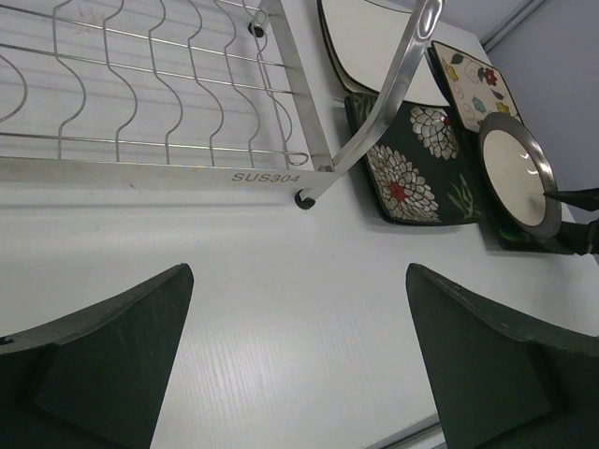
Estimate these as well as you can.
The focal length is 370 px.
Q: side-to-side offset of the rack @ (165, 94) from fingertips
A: Left: 14.1 cm.
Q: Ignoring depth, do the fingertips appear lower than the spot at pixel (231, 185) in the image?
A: Yes.
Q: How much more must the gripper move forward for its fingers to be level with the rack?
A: 27.0 cm.
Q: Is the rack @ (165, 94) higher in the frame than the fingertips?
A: Yes.
